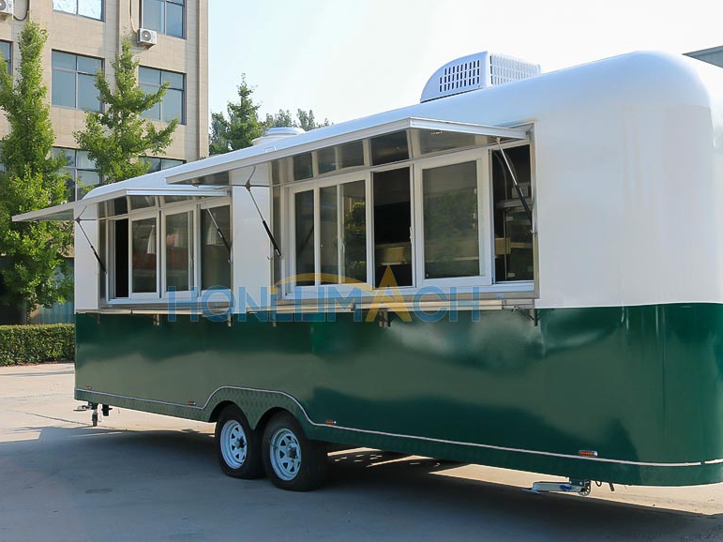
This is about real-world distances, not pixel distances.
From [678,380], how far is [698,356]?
0.19 m

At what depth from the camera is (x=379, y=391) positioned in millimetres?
6694

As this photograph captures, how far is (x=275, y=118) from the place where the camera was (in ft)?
250

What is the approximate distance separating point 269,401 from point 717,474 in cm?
381

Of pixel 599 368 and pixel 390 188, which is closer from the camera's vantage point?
pixel 599 368

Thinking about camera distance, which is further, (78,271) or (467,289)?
(78,271)

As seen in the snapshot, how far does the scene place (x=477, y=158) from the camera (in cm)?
616

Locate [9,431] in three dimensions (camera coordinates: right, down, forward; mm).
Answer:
(-4517, 2072, 11994)

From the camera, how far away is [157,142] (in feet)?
82.3

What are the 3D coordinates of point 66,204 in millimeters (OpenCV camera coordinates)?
(-3133, -704, 9865)

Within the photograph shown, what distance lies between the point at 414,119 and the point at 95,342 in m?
6.14

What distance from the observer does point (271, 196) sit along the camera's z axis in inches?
310

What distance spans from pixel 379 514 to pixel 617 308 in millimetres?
2558

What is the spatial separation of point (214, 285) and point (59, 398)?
27.6 feet

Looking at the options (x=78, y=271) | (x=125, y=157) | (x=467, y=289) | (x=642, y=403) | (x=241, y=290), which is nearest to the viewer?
(x=642, y=403)

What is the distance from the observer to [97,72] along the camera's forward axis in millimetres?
25495

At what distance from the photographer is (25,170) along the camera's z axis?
80.9 feet

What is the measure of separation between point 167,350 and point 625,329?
17.0ft

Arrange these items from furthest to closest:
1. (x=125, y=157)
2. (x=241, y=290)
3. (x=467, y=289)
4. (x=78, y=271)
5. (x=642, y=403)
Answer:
(x=125, y=157)
(x=78, y=271)
(x=241, y=290)
(x=467, y=289)
(x=642, y=403)

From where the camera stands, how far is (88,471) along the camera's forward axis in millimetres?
8962

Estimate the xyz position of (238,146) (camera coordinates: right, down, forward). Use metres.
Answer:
(-4.38, -4.45, 32.80)

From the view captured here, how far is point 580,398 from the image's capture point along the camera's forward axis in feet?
17.7

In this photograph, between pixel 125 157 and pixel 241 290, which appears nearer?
pixel 241 290
